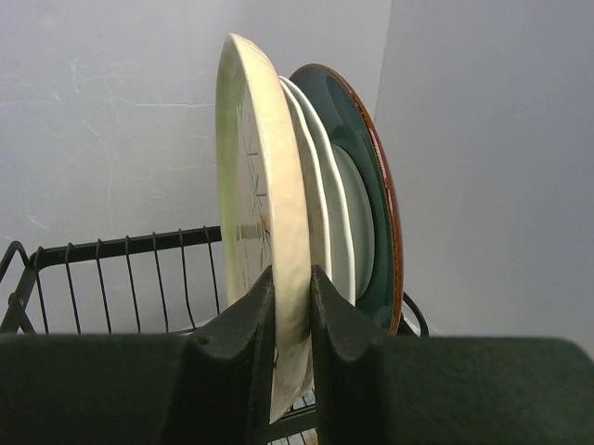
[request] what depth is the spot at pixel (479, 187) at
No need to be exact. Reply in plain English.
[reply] Relative to the camera, the spot at pixel (479, 187) sits at a depth of 47 cm.
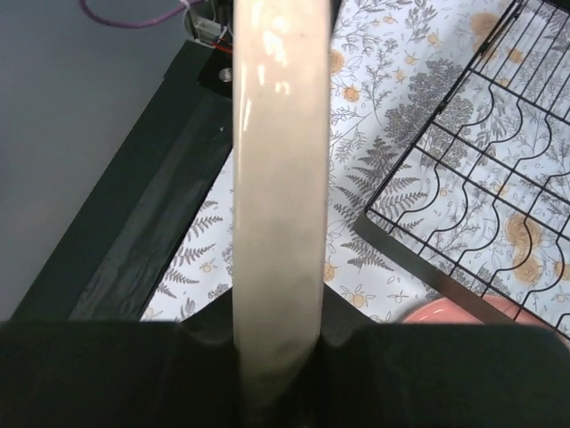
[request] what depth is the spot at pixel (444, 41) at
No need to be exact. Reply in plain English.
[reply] Relative to the camera, the spot at pixel (444, 41) sits at a depth of 45 cm.
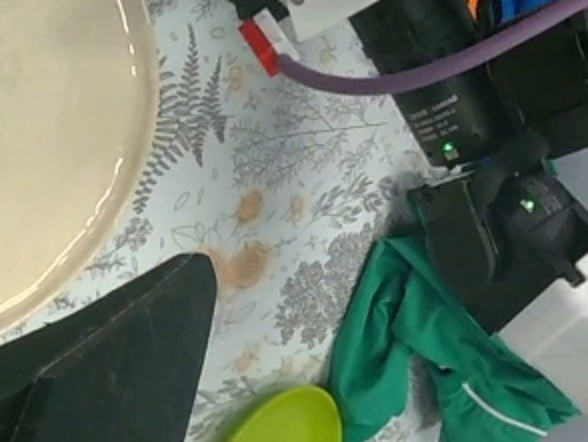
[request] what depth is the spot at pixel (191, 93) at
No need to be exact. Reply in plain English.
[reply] Relative to the camera, the spot at pixel (191, 93) sits at a depth of 42 cm.
